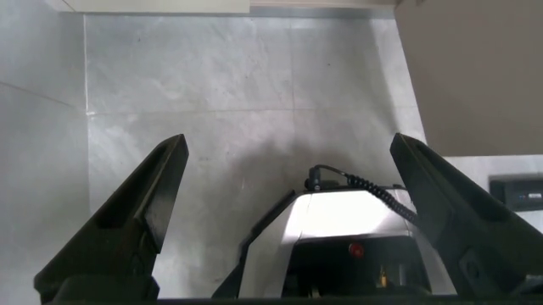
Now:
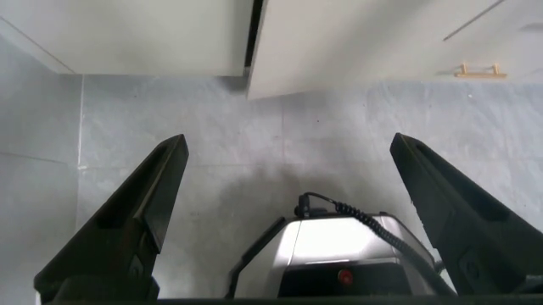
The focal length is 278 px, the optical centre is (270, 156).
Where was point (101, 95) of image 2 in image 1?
[104, 38]
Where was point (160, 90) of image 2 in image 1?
[164, 32]
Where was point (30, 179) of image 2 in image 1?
[39, 116]
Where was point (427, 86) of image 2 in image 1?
hidden
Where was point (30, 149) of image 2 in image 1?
[35, 85]
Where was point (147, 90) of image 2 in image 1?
[150, 32]
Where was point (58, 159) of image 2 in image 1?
[66, 101]
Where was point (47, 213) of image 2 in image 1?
[58, 153]
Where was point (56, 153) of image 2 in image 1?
[62, 94]
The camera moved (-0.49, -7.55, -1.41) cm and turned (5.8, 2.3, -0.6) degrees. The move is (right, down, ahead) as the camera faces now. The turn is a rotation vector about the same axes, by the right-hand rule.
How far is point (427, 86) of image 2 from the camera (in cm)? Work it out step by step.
Same point in image 1: hidden, so can't triangulate
Estimated depth ≈ 92.1 cm
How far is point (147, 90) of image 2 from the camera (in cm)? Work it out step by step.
Same point in image 1: (150, 32)
Lens distortion: small
Without the rotation = (150, 32) rotated by (-5.8, -2.3, 0.6) degrees = (143, 61)
Shift in y = 61 - 90 = -29 px
Pixels from centre = 61 - 156 = -95 px
Depth = (focal length * move down - pixels from centre * move ahead) / shift = (278 * (-7.55) - (-95) * (-1.41)) / (-29) = (-2098.9 - 133.95) / (-29) = -2232.85 / (-29) = 77.0 cm
